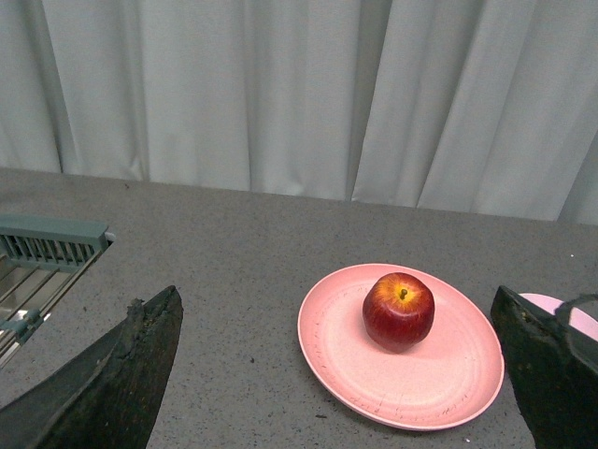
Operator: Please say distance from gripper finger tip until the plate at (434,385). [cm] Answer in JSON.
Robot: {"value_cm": 35.6}
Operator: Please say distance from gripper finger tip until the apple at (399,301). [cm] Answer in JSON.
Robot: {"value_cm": 31.7}
